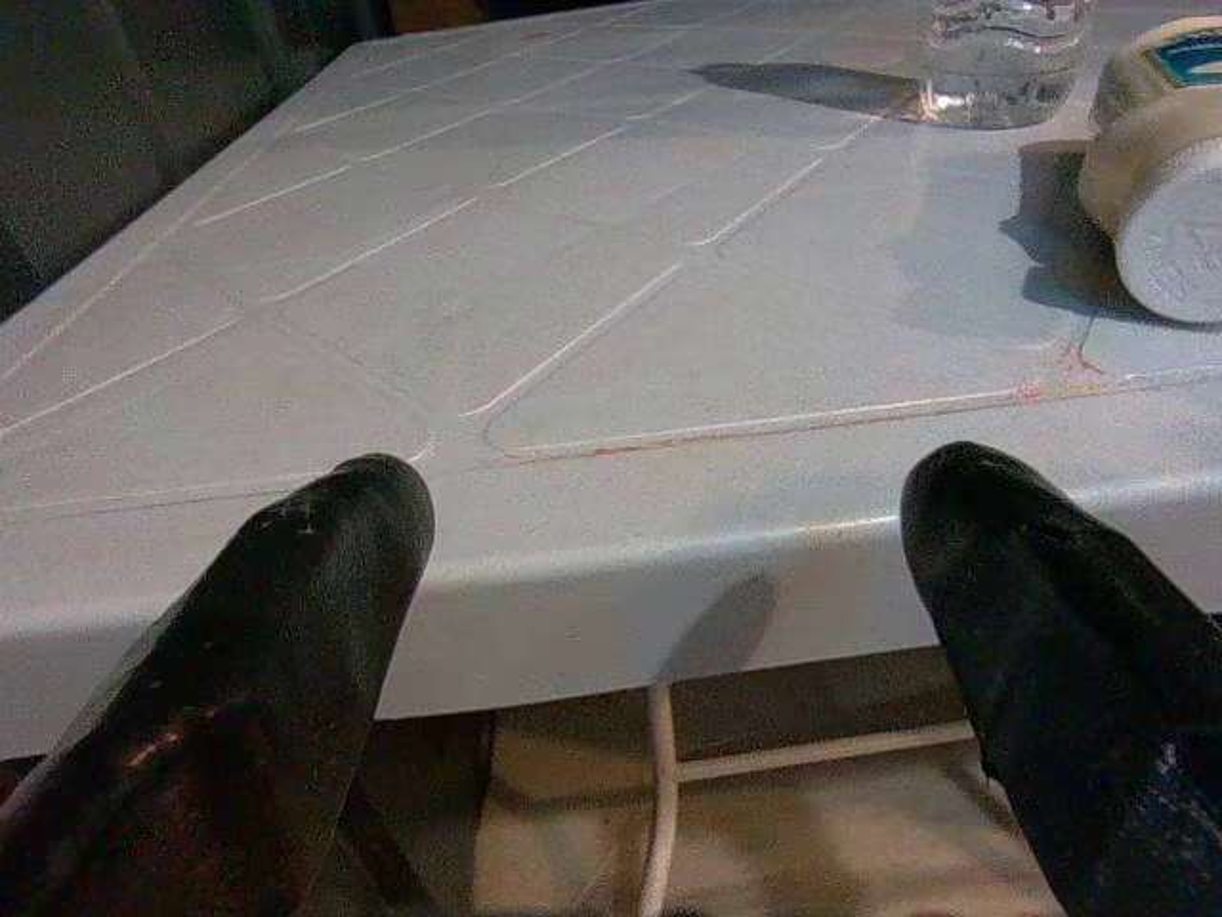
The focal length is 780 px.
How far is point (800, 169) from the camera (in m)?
0.31
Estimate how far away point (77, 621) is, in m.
0.15
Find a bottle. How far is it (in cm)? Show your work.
Position in the image: (1003, 58)
Opposite edges: (927, 63), (1079, 63)
Size in pixels = 1079 - 927 = 152 px
Real size: about 5.9 cm
Distance = focal length * real size / size in pixels = 780 * 5.9 / 152 = 30.3 cm
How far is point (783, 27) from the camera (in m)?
0.56
